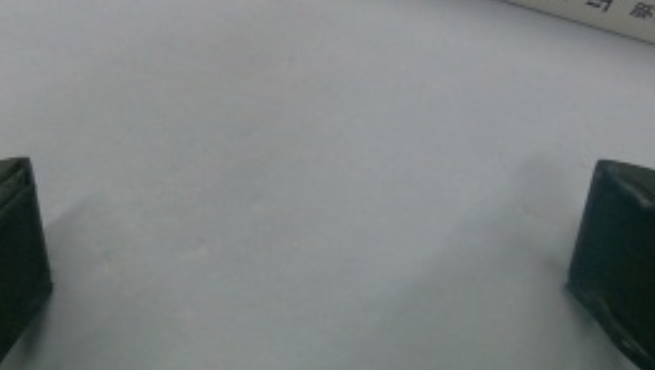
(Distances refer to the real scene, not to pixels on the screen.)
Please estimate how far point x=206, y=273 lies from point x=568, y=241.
Approx. 6.7 centimetres.
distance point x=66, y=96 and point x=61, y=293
Approx. 4.1 centimetres.
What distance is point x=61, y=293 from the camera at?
Approx. 9.1 centimetres.
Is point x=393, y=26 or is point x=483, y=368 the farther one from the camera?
Point x=393, y=26.
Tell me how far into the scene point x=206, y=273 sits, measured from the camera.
Approx. 9.5 centimetres.
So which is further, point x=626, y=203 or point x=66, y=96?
Point x=66, y=96.
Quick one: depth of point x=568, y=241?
Approx. 10.5 centimetres.
